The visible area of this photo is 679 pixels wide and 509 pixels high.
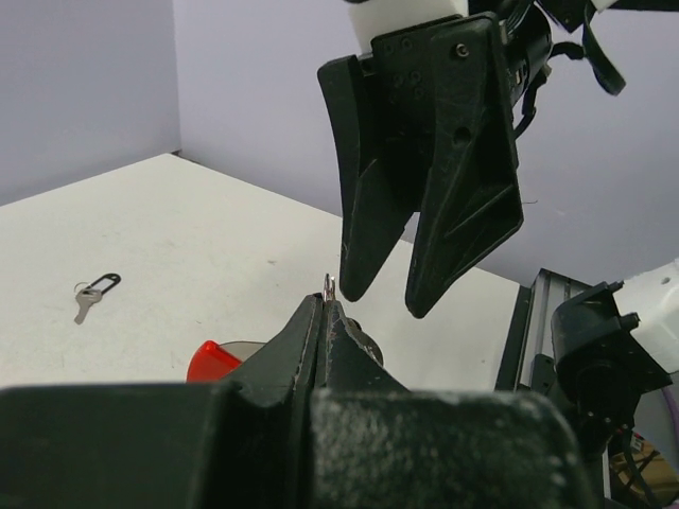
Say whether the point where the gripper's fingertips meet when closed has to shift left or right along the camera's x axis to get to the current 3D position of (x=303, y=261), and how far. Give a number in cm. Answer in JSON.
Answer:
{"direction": "left", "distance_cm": 4.2}

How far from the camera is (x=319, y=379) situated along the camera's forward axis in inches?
3.14

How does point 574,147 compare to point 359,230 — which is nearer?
point 359,230

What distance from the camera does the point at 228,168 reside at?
85.2 centimetres

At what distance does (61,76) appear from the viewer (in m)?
0.61

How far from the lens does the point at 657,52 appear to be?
47.6cm

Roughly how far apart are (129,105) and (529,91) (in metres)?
0.71

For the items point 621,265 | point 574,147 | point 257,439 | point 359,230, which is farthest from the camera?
point 621,265

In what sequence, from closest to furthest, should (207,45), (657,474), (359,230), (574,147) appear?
(359,230) < (657,474) < (574,147) < (207,45)

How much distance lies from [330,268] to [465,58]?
1.415 ft

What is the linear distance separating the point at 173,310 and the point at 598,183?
574 mm

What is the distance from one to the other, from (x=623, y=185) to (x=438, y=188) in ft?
1.66

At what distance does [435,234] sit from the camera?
182mm

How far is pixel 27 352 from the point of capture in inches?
15.56

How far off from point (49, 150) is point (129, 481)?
0.77 meters

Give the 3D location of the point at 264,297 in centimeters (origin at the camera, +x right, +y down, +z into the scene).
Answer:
(-8.9, 4.7, 51.3)

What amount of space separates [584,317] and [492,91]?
246mm

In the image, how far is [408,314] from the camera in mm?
524

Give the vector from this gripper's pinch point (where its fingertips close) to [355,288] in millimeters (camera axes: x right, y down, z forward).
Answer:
(15, -2, 67)

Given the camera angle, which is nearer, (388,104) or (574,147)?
(388,104)

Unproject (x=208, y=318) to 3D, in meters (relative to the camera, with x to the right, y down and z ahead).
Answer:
(-0.145, 0.067, 0.468)

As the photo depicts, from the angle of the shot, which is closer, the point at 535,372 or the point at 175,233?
the point at 535,372

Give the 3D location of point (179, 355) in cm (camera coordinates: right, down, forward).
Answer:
(-15.9, 9.7, 41.9)

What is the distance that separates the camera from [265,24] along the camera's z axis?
0.68m

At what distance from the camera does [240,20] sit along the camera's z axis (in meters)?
0.69

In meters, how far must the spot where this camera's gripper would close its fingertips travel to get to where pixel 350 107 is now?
0.11

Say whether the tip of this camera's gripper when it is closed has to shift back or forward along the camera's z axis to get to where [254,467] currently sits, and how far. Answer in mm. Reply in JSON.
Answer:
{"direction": "back", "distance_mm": 100}
